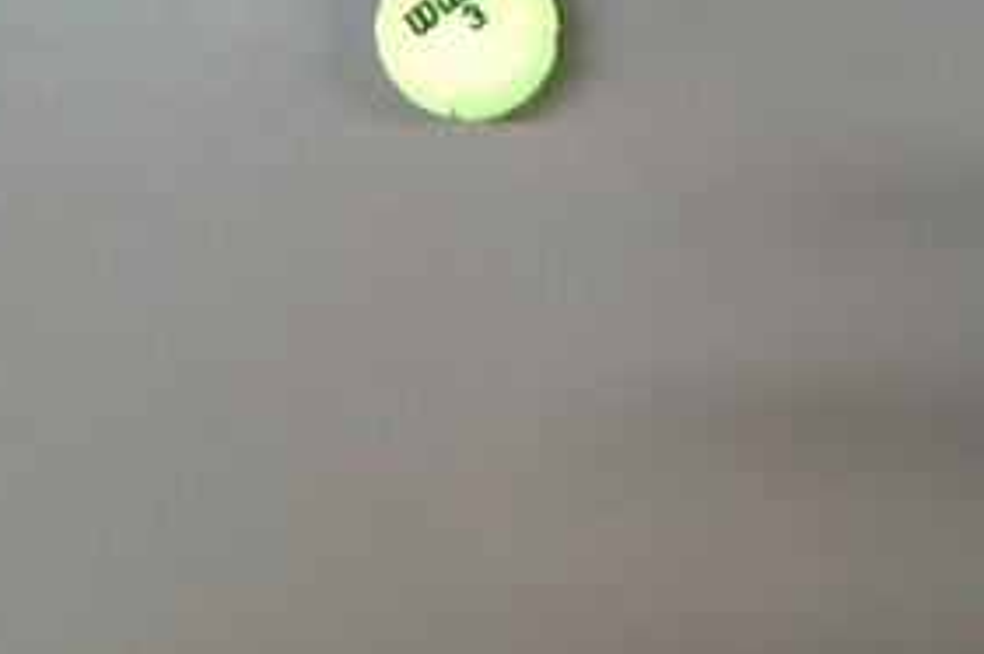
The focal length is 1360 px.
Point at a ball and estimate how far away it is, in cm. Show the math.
Pixel: (470, 15)
Opposite edges: (376, 29), (558, 29)
Span in the image = 558 - 376 = 182 px
True span ≈ 6.7 cm
Depth = focal length × true span / span in the image = 1360 × 6.7 / 182 = 50.1 cm
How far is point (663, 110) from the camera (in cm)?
55.6
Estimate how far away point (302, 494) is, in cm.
59.4
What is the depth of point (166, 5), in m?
0.554
